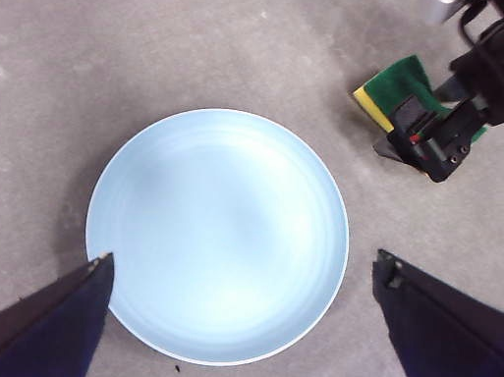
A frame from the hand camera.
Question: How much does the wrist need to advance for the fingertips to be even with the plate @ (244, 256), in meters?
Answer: Along where the gripper points, the separation between its tips and the plate @ (244, 256) is 0.200 m.

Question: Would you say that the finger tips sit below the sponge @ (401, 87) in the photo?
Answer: Yes.

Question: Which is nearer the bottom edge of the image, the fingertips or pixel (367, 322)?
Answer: Pixel (367, 322) is closer to the bottom edge than the fingertips.

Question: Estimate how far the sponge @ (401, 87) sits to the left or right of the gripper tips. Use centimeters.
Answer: The sideways correction needed to align the end effector with the sponge @ (401, 87) is 14.2 cm right.

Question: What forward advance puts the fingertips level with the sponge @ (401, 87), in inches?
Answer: The approach depth from the fingertips to the sponge @ (401, 87) is about 11.5 in.

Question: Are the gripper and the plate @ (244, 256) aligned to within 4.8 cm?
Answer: No

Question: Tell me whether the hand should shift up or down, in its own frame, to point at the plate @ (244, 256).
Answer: To aim directly at the plate @ (244, 256), the end effector must shift, in its own frame, down.

